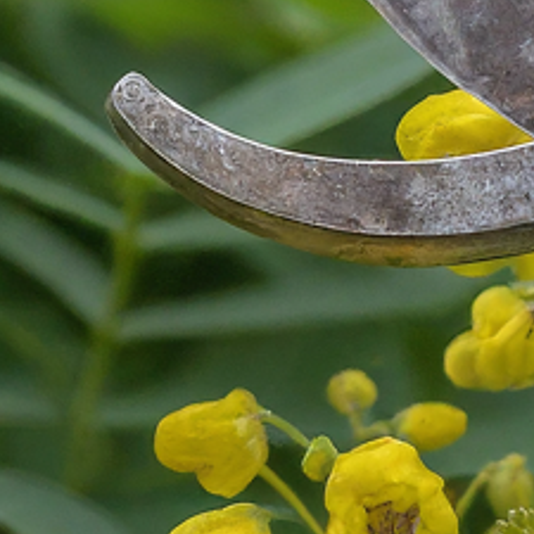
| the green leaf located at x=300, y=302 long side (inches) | 2 |
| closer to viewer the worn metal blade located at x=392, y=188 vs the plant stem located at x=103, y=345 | worn metal blade |
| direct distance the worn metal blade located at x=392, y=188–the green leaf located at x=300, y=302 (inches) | 3 |
